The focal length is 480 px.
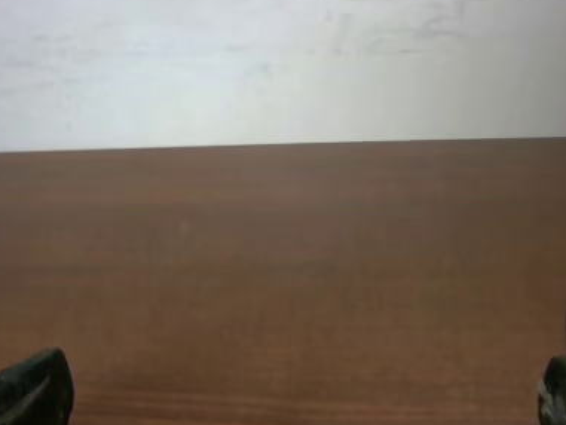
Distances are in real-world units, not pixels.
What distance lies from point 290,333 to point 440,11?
403 mm

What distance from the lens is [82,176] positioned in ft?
1.936

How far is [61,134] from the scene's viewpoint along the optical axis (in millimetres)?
654

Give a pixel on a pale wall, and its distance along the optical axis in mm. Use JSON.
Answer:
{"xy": [287, 31], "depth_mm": 559}

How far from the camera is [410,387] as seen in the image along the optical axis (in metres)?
0.291

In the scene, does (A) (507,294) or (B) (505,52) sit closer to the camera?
(A) (507,294)

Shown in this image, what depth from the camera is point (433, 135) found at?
23.83 inches

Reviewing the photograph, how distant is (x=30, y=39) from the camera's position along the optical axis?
59.2 centimetres

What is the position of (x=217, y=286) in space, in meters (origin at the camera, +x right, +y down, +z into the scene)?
(-0.052, 0.059, 0.391)

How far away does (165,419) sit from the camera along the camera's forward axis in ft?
0.947

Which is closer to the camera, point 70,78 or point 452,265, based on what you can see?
point 452,265

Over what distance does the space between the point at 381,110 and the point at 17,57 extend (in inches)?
17.84

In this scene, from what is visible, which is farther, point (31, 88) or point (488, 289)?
point (31, 88)

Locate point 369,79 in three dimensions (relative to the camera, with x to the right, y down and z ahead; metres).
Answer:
(0.105, -0.161, 0.577)

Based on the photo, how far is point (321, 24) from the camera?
1.804ft

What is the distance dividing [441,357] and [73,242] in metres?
0.344

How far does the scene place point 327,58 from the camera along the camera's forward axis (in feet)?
1.867

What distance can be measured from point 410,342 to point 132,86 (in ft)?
1.529
